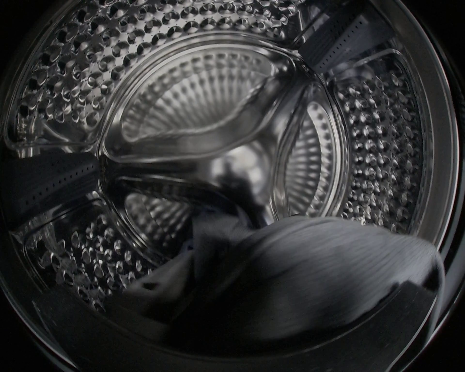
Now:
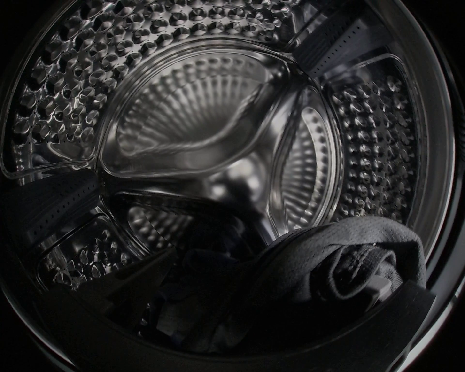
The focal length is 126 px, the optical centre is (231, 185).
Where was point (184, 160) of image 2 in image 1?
[186, 145]
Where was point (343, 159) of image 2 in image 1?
[348, 156]
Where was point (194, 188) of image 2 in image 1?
[194, 173]
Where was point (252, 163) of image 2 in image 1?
[256, 153]
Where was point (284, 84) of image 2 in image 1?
[289, 79]
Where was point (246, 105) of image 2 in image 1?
[250, 97]
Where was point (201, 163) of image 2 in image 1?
[203, 149]
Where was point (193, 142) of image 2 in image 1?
[196, 128]
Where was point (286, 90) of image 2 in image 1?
[292, 85]
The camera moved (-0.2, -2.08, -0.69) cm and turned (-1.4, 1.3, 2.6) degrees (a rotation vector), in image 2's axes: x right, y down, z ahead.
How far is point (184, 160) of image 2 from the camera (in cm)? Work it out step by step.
Same point in image 1: (186, 145)
Lens distortion: small
With the camera's turn undone = (186, 145) rotated by (1.4, -1.3, -2.6) degrees = (181, 143)
Shift in y = 143 - 160 = -17 px
Pixels from centre = 143 - 185 = -42 px
Depth = (focal length · move down - pixels from centre · move ahead) / shift = (126 · (-2.08) - (-42) · (-0.69)) / (-17) = (-262.08 - 28.98) / (-17) = -291.06 / (-17) = 17.1 cm
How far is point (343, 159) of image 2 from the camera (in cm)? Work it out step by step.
Same point in image 1: (348, 156)
Lens distortion: too large to triangulate
Depth ≈ 21.7 cm
